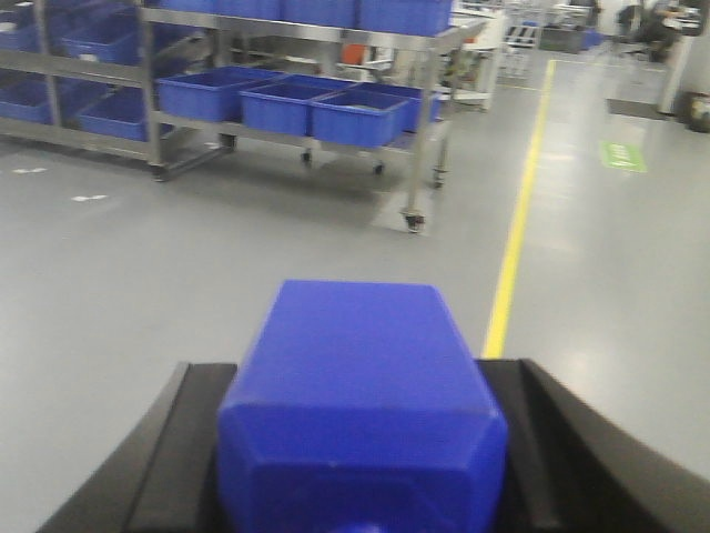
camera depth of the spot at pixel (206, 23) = 262.0 centimeters
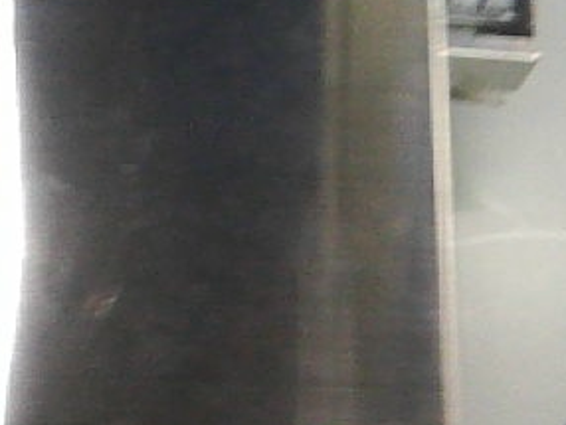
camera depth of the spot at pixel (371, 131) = 30.2 centimeters
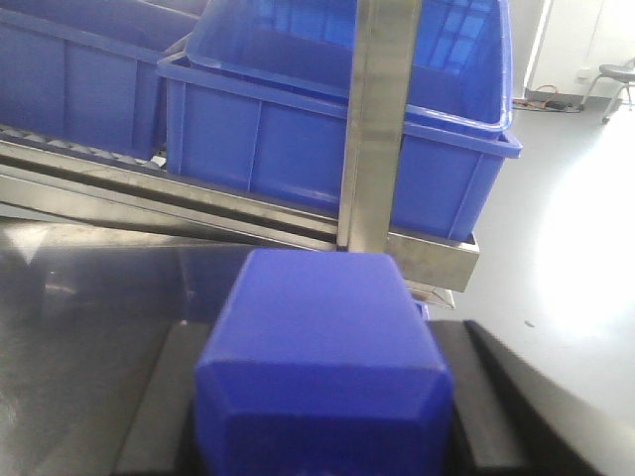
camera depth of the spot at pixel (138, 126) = 72.9 centimeters
